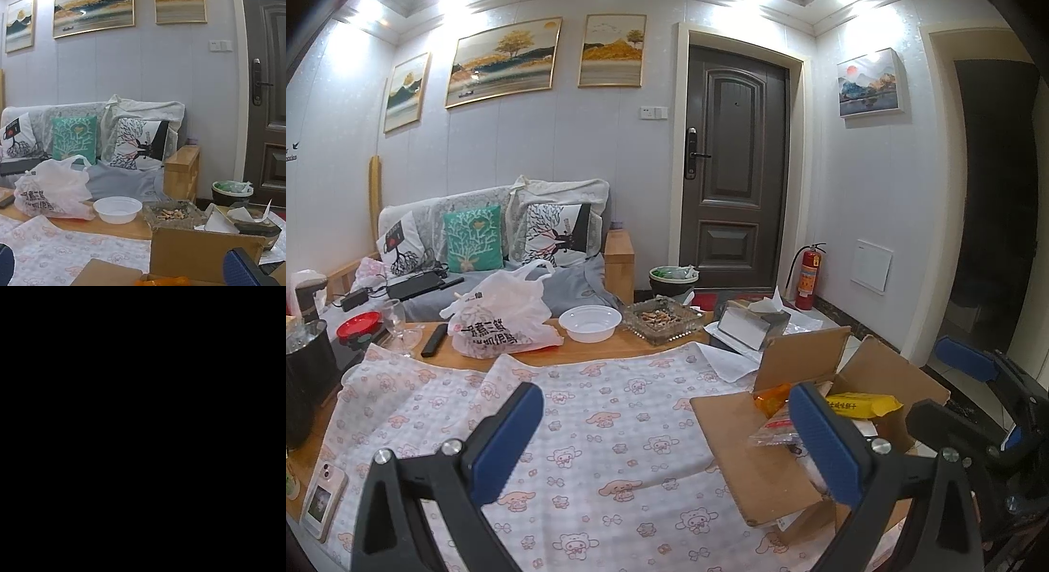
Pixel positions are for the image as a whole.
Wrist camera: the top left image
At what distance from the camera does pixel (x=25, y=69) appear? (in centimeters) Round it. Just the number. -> 224
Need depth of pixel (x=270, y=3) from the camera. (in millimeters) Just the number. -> 1740
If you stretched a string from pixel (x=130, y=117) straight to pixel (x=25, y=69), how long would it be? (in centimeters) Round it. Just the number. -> 128
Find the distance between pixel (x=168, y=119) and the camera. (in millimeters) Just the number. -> 1765
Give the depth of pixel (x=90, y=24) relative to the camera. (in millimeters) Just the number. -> 1994
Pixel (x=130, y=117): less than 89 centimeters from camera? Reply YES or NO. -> NO
